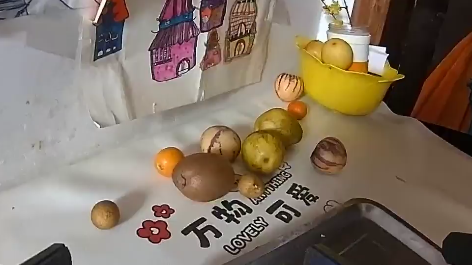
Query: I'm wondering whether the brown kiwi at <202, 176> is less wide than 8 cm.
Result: yep
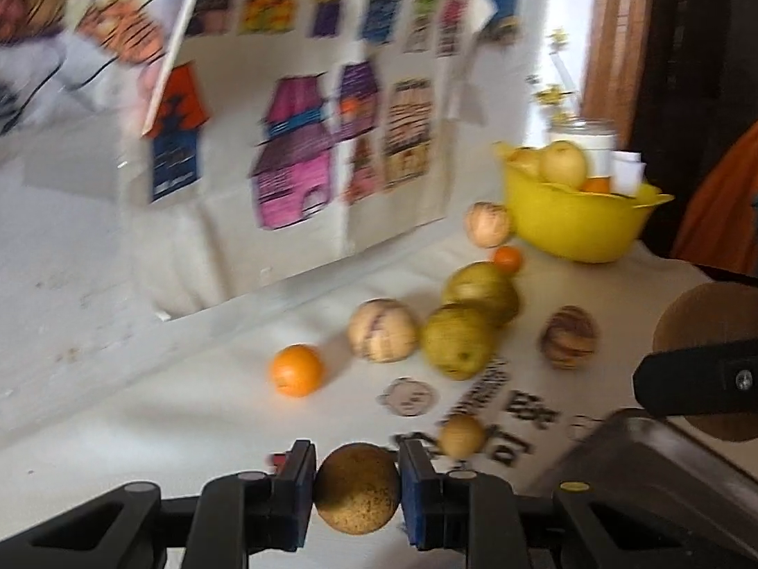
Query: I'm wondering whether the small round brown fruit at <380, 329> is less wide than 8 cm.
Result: yep
